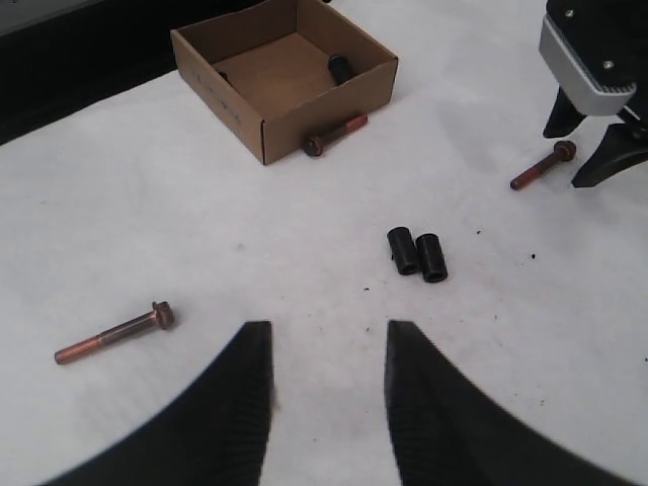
Q1. Is it more than 9.5 inches from the camera to the spot at (495,92)?
a. Yes b. No
A1. a

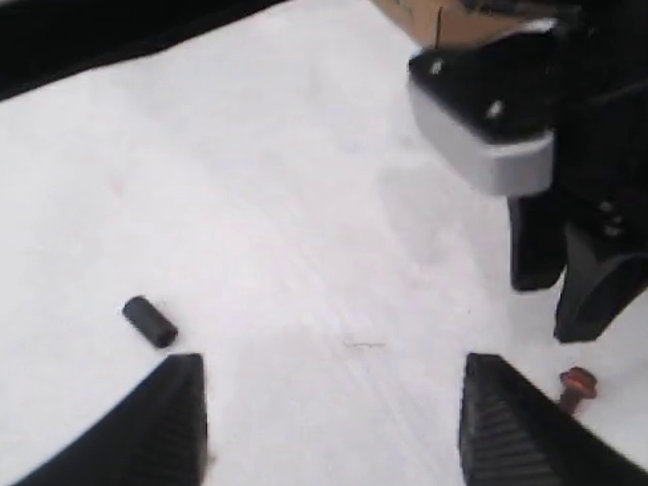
Q2. Is it more than 7 inches from the camera to the spot at (246,264)?
a. No b. Yes
A2. b

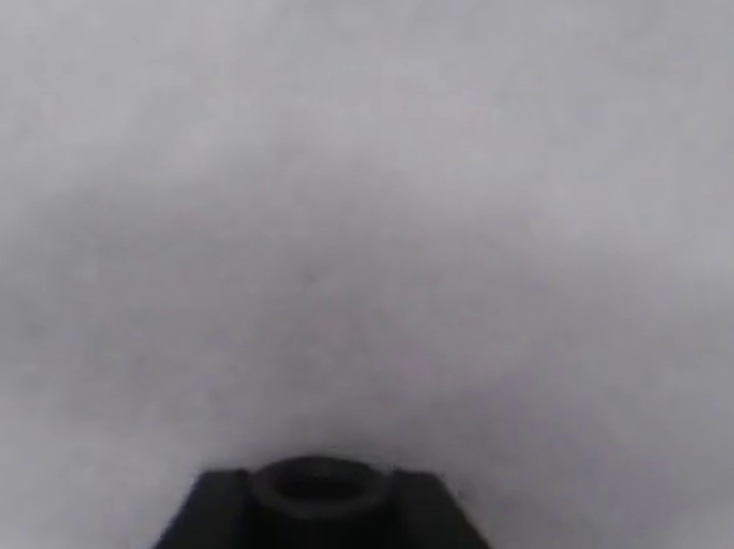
Q3. Is it more than 3 inches from the camera to the spot at (636,226)?
a. No b. Yes
A3. b

